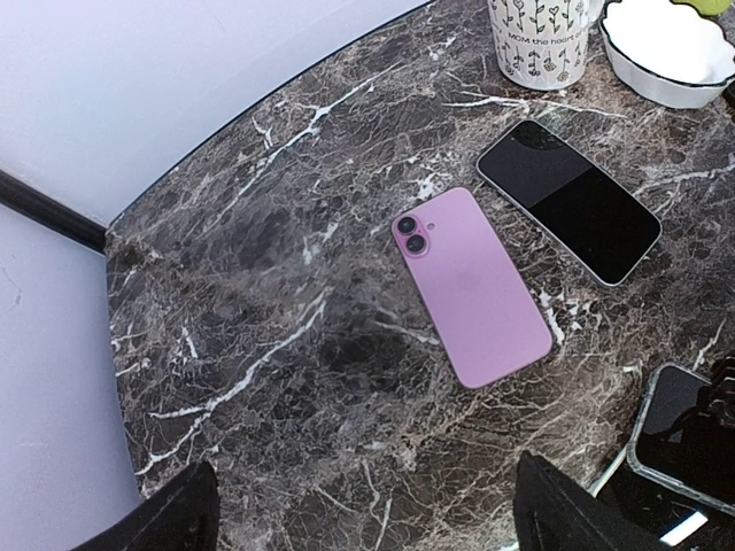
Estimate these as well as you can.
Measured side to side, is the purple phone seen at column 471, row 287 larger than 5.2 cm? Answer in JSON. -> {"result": true}
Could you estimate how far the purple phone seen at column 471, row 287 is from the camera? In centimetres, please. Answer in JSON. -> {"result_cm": 27.0}
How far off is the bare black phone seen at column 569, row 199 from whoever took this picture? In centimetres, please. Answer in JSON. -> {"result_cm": 25.9}
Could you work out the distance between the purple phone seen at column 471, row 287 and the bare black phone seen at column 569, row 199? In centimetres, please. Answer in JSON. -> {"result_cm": 10.1}
